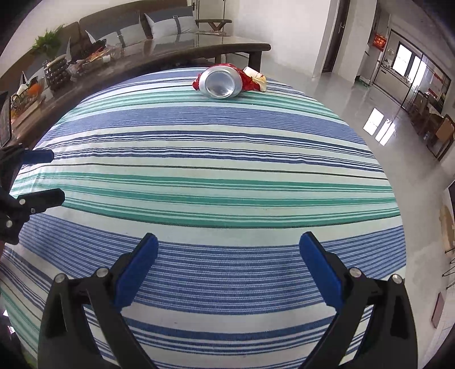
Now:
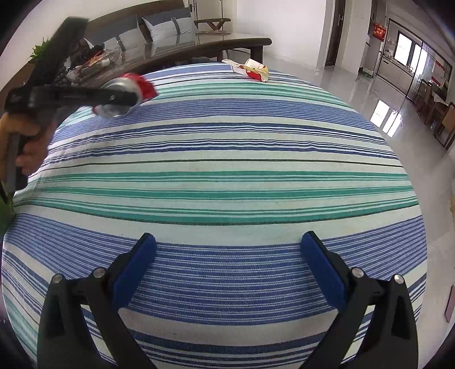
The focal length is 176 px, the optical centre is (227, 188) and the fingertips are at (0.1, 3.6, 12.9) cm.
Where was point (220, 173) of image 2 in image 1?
[216, 181]
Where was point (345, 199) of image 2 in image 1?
[329, 208]
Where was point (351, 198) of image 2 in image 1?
[334, 208]
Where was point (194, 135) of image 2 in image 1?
[193, 143]
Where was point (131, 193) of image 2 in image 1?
[134, 195]
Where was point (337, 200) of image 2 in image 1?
[321, 209]
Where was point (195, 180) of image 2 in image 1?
[194, 186]
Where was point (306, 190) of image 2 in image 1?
[293, 199]
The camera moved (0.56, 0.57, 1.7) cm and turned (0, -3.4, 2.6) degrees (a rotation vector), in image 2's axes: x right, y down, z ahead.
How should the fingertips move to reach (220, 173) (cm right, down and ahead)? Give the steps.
In image 1: (216, 181)
Lens distortion: small
With the camera's turn undone = (216, 181) rotated by (0, 3.4, -2.6) degrees = (226, 181)
Disparity in y = 181 − 173 = 8 px, too small to triangulate
Depth ≈ 14.5 cm
Right of the camera = (x − centre x) × depth / focal length = (220 − 227) × 14.5 / 176 = -0.6 cm
Down from the camera = (y − centre y) × depth / focal length = (173 − 188) × 14.5 / 176 = -1.2 cm
Offset = (right, down, depth) − fingertips = (-0.6, -1.2, 14.5) − (0.1, 3.6, 12.9) = (-0.7, -4.8, 1.6) cm
If I closed now, would that point be between the fingertips? no
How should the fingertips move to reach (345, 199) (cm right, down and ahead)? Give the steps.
In image 1: (329, 208)
Lens distortion: too large to triangulate
Depth ≈ 12.8 cm
Right of the camera ≈ 10.4 cm
Down from the camera ≈ 0.9 cm
Offset = (right, down, depth) − fingertips = (10.4, 0.9, 12.8) − (0.1, 3.6, 12.9) = (10.3, -2.7, -0.1) cm
If I closed now, would that point be between the fingertips? no
